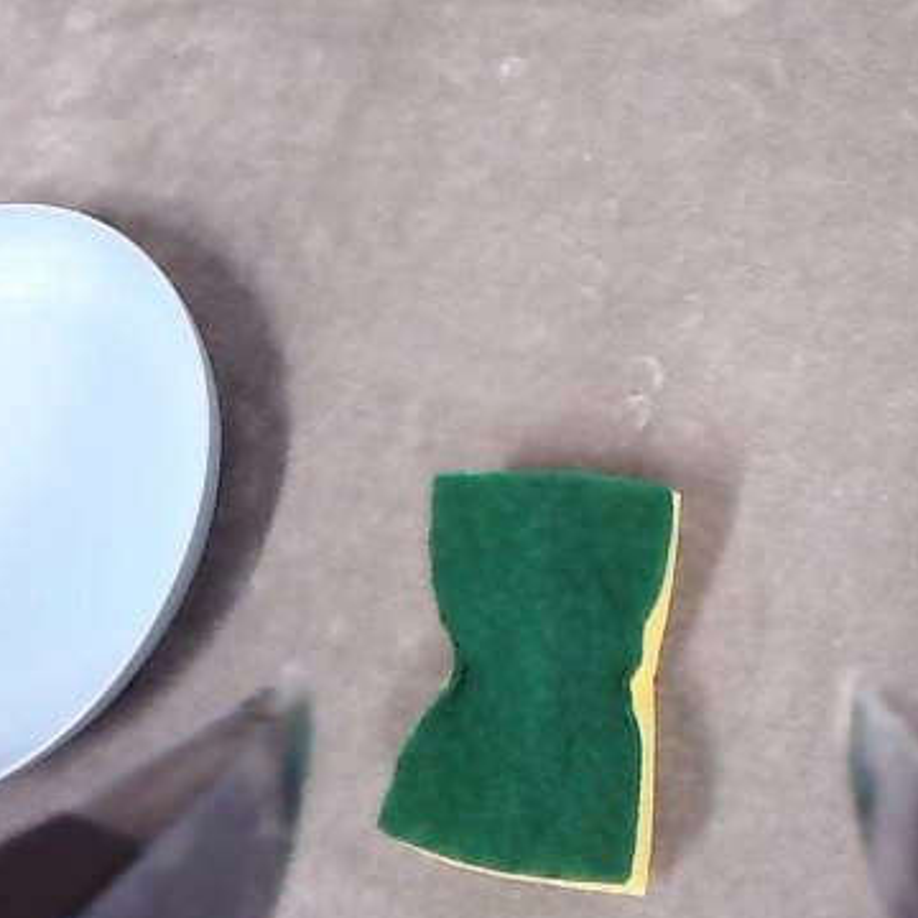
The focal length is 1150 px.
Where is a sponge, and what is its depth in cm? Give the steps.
Location: (524, 773)
Edges: (511, 876), (561, 474)
Size in pixels = √((561 - 511)² + (876 - 474)²) = 405 px
Real size ≈ 9.9 cm
Depth = focal length × real size / size in pixels = 1150 × 9.9 / 405 = 28.1 cm
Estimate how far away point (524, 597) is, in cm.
29.0
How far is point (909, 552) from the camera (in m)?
0.299
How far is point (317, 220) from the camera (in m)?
0.383
